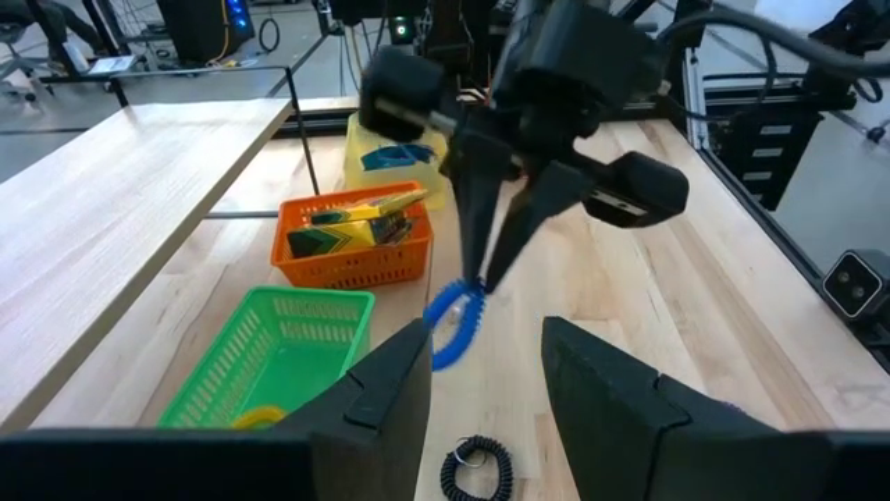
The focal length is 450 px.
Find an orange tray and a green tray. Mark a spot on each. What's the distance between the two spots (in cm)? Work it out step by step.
Orange tray: at (359, 269), depth: about 44.1 cm
Green tray: at (288, 345), depth: about 40.3 cm
Difference across the image: about 8.8 cm
Depth difference = 44.1 - 40.3 = 3.8 cm
Total distance = sqrt(difference across the image^2 + depth difference^2) = sqrt(8.8^2 + 3.8^2) = 9.6 cm
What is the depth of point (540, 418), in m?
0.339
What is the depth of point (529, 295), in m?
0.439
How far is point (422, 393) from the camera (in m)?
0.086
